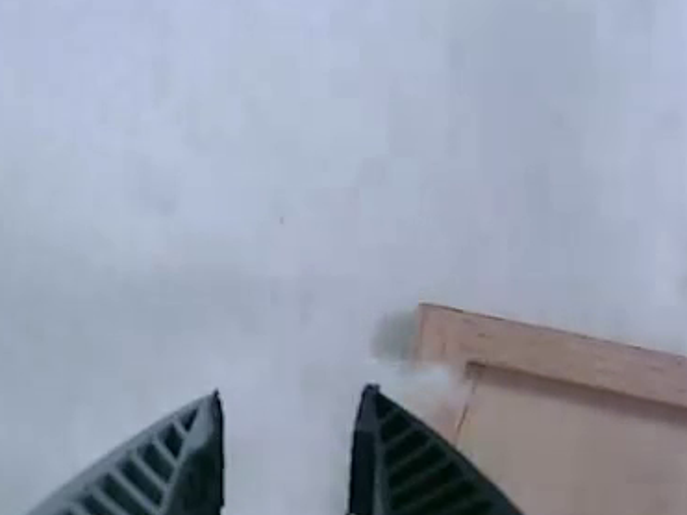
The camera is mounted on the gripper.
Depth to the spot at (x=291, y=345), please. Use cm. Answer in a sentence.
The camera is 15.5 cm from the spot at (x=291, y=345).
Please estimate how far the spot at (x=334, y=447) lies from the spot at (x=291, y=345). Use cm. Tell me briefly.
Somewhere around 2.0 cm.
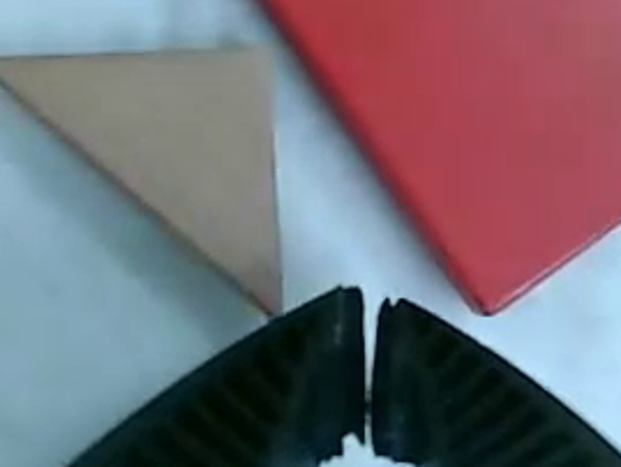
Depth to the spot at (x=444, y=329), please. Use cm. Answer in a sentence.
The camera is 12.0 cm from the spot at (x=444, y=329).
Please estimate how far the spot at (x=213, y=223) lies from the spot at (x=444, y=329). Use cm. Tell me briefly.
Somewhere around 3.3 cm.
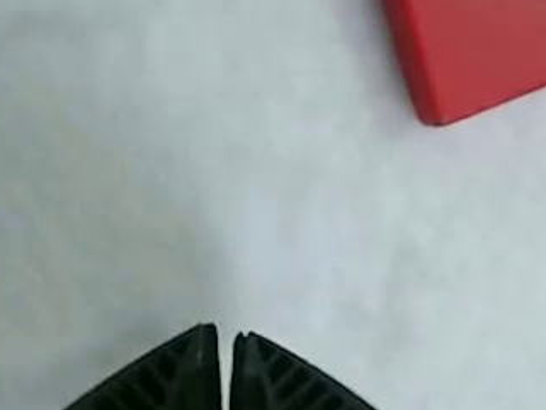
Depth to the spot at (x=102, y=342), please. Use cm. Answer in a sentence.
The camera is 12.9 cm from the spot at (x=102, y=342).
Please estimate how far the spot at (x=264, y=67) lies from the spot at (x=111, y=235). Use cm. Tell me briefly.
Somewhere around 3.8 cm.
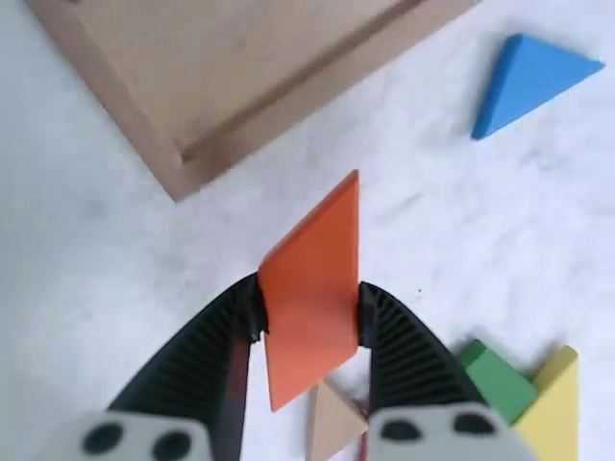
Depth to the spot at (x=604, y=157), please. Use cm. Answer in a sentence.
The camera is 17.7 cm from the spot at (x=604, y=157).
Please estimate how far the spot at (x=187, y=27) lies from the spot at (x=604, y=157). Use cm. Tell me briefly.
Somewhere around 16.8 cm.
